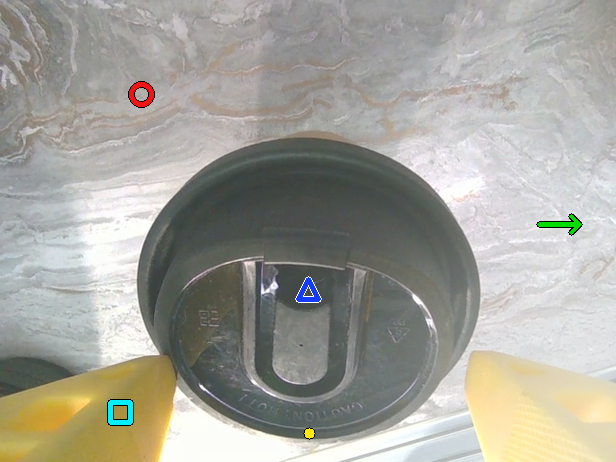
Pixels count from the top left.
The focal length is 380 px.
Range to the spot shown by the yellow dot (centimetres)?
9.8cm.
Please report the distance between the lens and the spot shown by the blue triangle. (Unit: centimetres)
7.9cm.
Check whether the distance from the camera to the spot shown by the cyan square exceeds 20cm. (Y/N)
N.
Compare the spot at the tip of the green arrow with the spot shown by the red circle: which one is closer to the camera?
The spot shown by the red circle.
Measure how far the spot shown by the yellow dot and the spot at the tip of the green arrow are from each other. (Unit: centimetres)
17.6cm.
